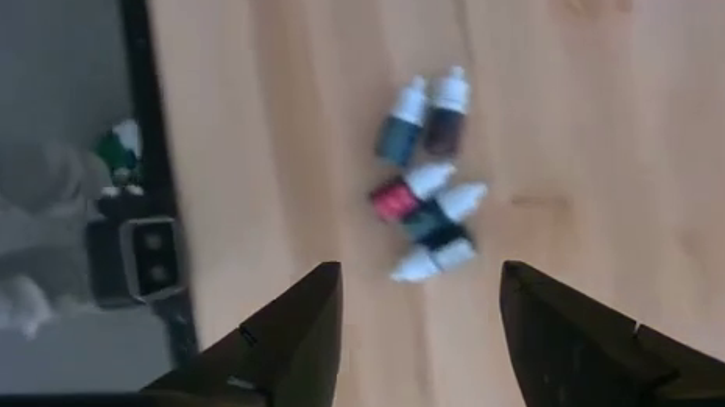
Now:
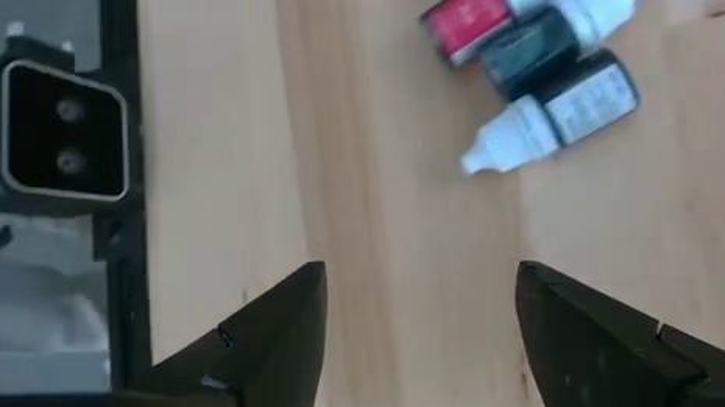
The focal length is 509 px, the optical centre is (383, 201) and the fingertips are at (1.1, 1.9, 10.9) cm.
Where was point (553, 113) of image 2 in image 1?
[437, 259]
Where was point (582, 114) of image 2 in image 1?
[451, 261]
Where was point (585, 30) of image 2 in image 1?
[452, 214]
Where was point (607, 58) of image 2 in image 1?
[462, 233]
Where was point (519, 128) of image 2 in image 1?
[421, 262]
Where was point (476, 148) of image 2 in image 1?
[398, 270]
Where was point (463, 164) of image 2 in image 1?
[391, 277]
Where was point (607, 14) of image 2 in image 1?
[462, 206]
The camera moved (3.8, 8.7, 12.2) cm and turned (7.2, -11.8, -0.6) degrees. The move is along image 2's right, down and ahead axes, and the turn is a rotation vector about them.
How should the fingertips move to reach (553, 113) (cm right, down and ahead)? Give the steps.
Same point in image 1: (437, 259)
Lens distortion: small
Without the rotation = (437, 259) rotated by (-7.2, 11.8, 0.6) degrees = (549, 331)
Disparity in y = 331 - 113 = 218 px
Pixels from centre = 331 - 201 = 130 px
Depth = (focal length × move down - pixels from centre × move ahead) / disparity = (509 × 8.7 - 130 × 12.2) / 218 = (4428.3 - 1586) / 218 = 2842.3 / 218 = 13.0 cm
Right of the camera = (x - centre x) × depth / focal length = (553 - 383) × 13.0 / 509 = 4.3 cm
Down from the camera = (y - centre y) × depth / focal length = (113 - 201) × 13.0 / 509 = -2.2 cm
Offset = (right, down, depth) - fingertips = (4.3, -2.2, 13.0) - (1.1, 1.9, 10.9) = (3.2, -4.1, 2.1) cm
If I closed now, would that point be between the fingertips? no
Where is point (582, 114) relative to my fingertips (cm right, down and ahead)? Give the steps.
Same point in image 1: (451, 261)
Lens distortion: small
Without the rotation = (451, 261) rotated by (-7.2, 11.8, 0.6) degrees = (565, 334)
Disparity in y = 334 - 114 = 220 px
Pixels from centre = 334 - 201 = 133 px
Depth = (focal length × move down - pixels from centre × move ahead) / disparity = (509 × 8.7 - 133 × 12.2) / 220 = (4428.3 - 1622.6) / 220 = 2805.7 / 220 = 12.8 cm
Right of the camera = (x - centre x) × depth / focal length = (582 - 383) × 12.8 / 509 = 5.0 cm
Down from the camera = (y - centre y) × depth / focal length = (114 - 201) × 12.8 / 509 = -2.2 cm
Offset = (right, down, depth) - fingertips = (5.0, -2.2, 12.8) - (1.1, 1.9, 10.9) = (3.9, -4.1, 1.9) cm
If I closed now, would that point be between the fingertips? no
